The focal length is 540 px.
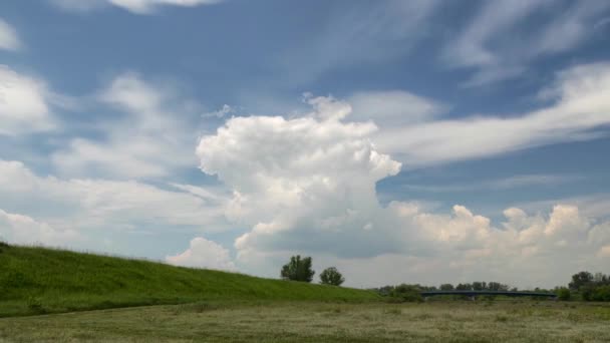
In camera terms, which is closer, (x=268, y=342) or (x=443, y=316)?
(x=268, y=342)

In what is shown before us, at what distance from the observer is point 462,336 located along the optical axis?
874 inches

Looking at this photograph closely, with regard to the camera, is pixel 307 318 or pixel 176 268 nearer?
pixel 307 318

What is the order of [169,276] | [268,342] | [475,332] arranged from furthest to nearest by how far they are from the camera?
[169,276]
[475,332]
[268,342]

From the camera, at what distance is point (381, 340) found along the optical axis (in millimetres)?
21078

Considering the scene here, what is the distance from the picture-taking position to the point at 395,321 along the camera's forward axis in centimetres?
2939

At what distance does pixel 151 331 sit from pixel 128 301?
95.5 feet

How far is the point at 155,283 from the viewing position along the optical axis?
66438 millimetres

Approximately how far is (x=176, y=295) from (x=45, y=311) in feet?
72.8

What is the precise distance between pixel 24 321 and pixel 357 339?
20.6 metres

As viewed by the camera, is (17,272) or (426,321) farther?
(17,272)

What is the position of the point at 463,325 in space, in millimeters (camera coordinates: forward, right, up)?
(26969, 7838, -7639)

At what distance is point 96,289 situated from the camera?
57.0m

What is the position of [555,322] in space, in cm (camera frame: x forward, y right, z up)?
(2858, 1316, -794)

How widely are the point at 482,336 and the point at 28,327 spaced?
20.3 metres

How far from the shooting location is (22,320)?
32344mm

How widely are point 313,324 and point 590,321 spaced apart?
1506 cm

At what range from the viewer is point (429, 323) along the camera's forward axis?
28.1 m

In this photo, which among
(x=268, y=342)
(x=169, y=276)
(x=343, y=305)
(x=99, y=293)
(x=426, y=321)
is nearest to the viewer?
(x=268, y=342)

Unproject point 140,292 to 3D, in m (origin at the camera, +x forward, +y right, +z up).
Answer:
(60.12, -18.14, -13.37)

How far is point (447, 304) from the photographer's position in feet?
158

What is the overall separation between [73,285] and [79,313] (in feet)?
54.9

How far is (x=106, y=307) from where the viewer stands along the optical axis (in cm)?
4806
